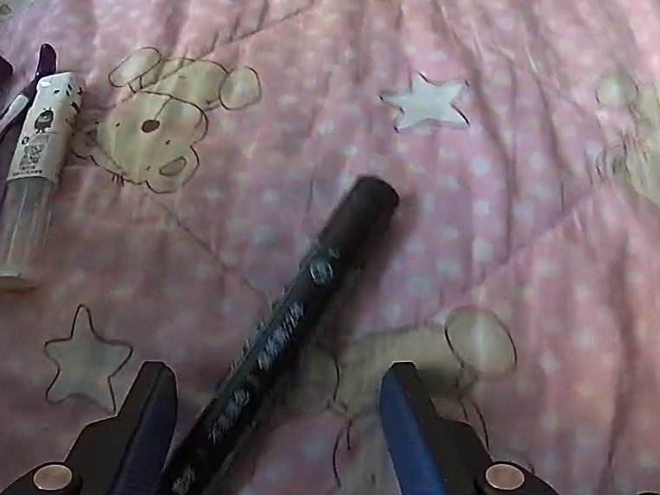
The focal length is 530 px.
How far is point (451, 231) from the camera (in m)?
0.139
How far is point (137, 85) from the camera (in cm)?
17.9
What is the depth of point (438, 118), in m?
0.157
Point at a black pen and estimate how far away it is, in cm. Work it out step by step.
Location: (356, 226)
Endpoints: (216, 392), (260, 422)
Apparent size = sqrt((260 - 216)**2 + (422 - 392)**2) = 53 px
Real size ~ 1.2 cm
Distance from the camera = focal length * real size / apparent size = 530 * 1.2 / 53 = 12.0 cm
